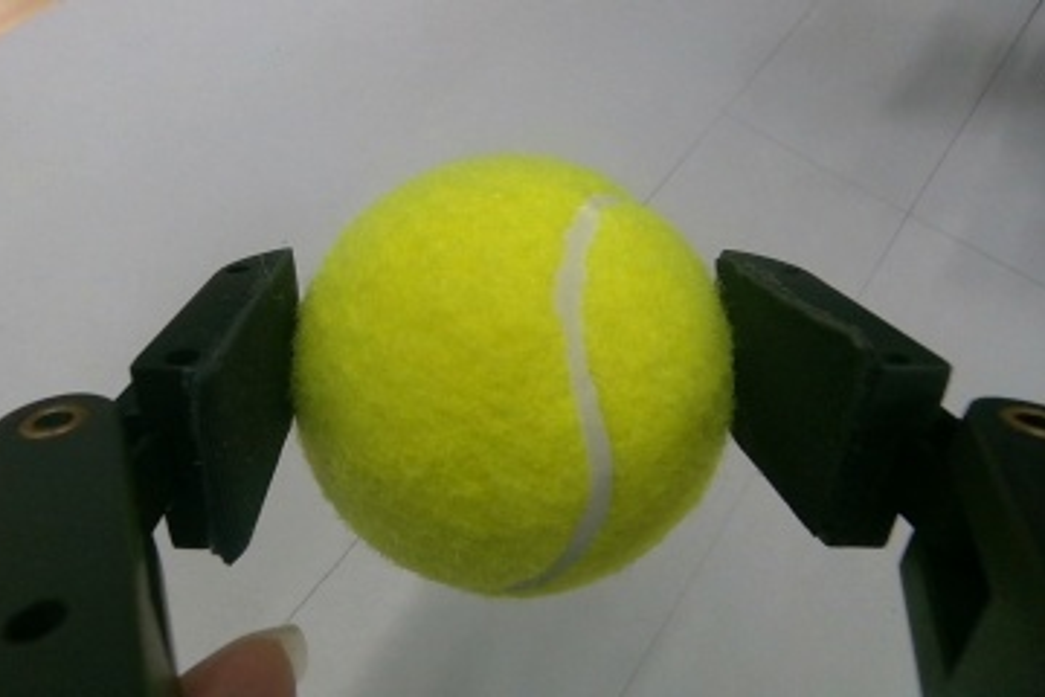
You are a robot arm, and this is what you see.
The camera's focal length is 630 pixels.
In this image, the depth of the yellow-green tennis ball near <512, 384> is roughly 0.082 m.
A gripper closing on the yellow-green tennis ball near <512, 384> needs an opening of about 0.067 m.
